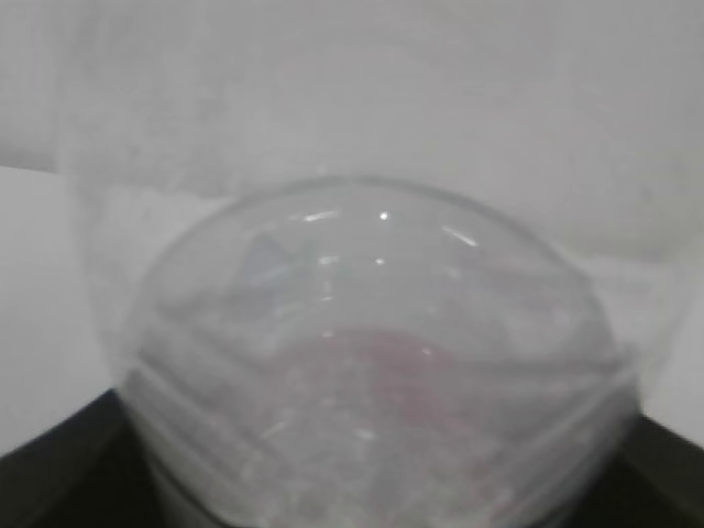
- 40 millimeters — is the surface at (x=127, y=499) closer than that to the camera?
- no
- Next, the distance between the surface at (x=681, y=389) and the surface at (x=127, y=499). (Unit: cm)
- approx. 22.1 centimeters
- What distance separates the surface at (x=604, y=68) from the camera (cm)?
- approx. 25.7 centimeters
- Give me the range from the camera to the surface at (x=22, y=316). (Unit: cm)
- approx. 23.4 centimeters
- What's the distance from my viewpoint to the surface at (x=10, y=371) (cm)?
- approx. 21.2 centimeters
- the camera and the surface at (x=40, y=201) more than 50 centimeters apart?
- no
